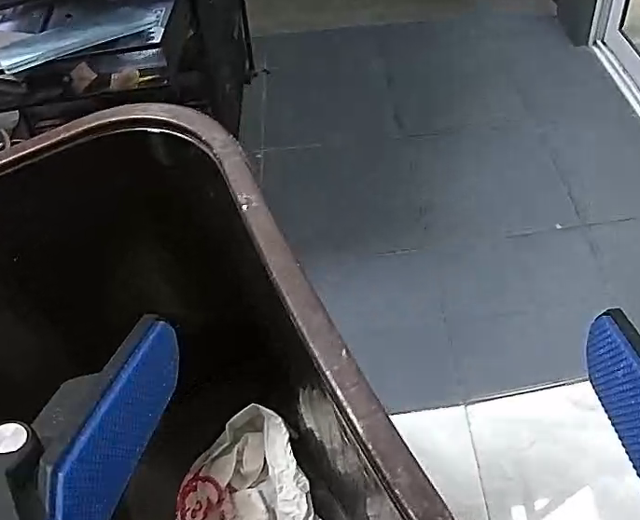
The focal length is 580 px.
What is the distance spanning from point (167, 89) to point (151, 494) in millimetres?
460

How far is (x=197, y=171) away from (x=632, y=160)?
43.12 inches

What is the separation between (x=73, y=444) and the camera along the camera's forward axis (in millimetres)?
79

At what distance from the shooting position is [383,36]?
1.436 m

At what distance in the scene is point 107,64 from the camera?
0.632m

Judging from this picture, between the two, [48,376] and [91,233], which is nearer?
[91,233]

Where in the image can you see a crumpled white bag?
(269, 508)

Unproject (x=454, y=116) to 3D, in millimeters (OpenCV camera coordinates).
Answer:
(299, -318, 1223)

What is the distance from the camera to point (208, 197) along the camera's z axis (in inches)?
11.01

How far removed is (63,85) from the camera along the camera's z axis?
621mm

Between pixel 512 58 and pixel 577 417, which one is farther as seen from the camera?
pixel 512 58

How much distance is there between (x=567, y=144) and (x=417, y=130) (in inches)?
13.04

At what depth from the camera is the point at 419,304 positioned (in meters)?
0.943

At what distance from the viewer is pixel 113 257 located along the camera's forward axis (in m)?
0.326

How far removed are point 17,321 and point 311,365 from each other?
214mm

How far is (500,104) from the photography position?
1.235 metres

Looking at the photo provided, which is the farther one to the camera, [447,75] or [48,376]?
[447,75]

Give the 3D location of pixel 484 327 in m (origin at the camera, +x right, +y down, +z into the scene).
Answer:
(0.264, 0.114, 0.904)
